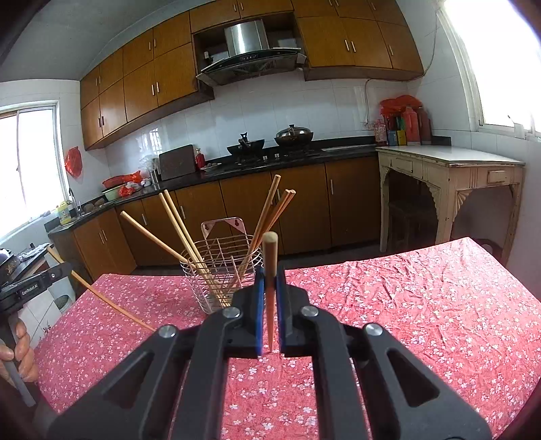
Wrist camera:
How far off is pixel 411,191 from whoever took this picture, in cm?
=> 134.7 cm
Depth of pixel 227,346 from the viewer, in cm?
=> 6.5 cm
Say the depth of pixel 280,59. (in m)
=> 1.274 m
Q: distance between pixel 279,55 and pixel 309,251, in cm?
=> 156.2 cm
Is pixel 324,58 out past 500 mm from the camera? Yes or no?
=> Yes
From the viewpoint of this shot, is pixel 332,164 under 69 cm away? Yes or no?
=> No
